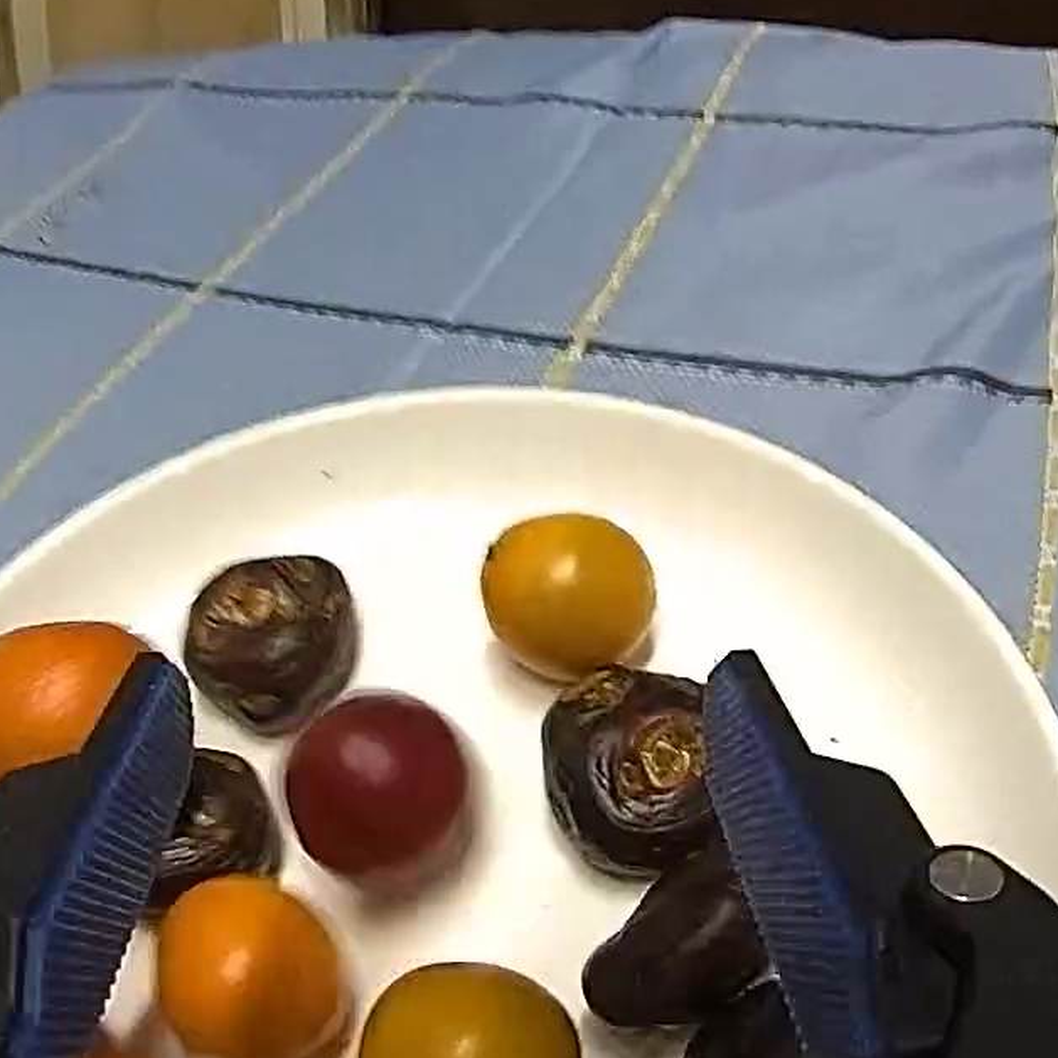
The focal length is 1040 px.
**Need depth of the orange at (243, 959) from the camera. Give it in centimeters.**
15.7 centimeters

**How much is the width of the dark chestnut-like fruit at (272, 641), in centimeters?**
4.0 centimeters

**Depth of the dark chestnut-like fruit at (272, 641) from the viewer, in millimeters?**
225 millimeters

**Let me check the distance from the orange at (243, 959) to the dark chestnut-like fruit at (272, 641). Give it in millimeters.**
80 millimeters

